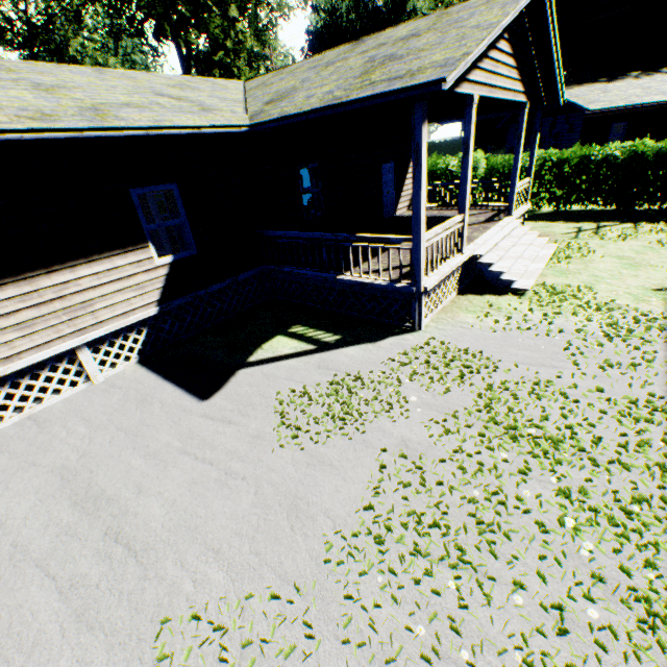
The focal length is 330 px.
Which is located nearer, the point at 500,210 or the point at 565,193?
the point at 500,210

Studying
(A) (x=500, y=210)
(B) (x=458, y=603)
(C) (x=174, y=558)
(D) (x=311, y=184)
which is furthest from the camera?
(D) (x=311, y=184)

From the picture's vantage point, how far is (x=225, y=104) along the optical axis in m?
8.63

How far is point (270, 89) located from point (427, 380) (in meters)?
9.49

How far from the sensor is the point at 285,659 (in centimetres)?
280

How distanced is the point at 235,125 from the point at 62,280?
14.9ft

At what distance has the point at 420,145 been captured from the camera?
5.78 m

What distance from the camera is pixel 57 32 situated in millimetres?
53219

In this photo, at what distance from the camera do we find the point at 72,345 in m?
6.50

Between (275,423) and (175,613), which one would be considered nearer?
(175,613)

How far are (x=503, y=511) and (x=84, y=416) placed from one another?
22.6 feet

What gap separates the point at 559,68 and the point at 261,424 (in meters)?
13.6

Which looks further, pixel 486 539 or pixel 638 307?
pixel 638 307

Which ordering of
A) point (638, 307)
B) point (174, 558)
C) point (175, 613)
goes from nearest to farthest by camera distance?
point (175, 613) → point (174, 558) → point (638, 307)

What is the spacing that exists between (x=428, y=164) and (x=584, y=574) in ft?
65.9

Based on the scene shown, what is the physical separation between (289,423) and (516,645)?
3.51 m

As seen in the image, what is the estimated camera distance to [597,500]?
3.70 meters

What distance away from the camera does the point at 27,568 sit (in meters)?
3.74

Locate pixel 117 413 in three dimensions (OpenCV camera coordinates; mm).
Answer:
(-3946, 1455, 6086)

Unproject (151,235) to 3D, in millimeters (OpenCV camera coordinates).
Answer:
(-7281, -3943, 13352)

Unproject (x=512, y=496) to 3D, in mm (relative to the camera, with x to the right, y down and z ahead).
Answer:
(2062, 1882, 3848)

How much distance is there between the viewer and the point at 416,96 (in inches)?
204

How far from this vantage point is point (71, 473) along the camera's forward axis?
4914mm
